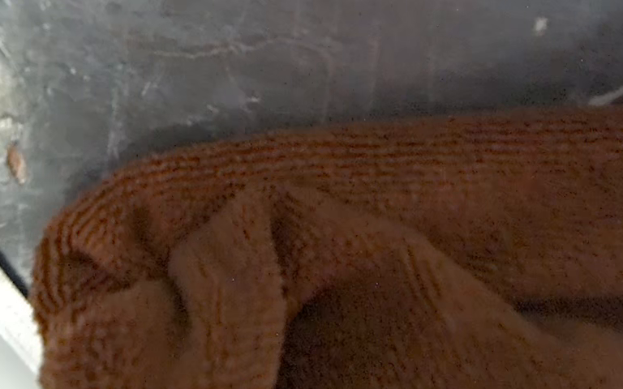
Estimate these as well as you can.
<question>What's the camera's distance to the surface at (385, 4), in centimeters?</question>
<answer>8.7 centimeters</answer>
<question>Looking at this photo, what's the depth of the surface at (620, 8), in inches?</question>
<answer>3.9 inches</answer>
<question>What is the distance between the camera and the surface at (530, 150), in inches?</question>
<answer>3.9 inches</answer>
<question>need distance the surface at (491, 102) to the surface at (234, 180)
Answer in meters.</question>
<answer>0.046 meters</answer>
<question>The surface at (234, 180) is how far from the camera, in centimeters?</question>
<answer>9.0 centimeters</answer>
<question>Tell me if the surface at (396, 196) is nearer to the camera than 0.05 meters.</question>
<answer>no</answer>
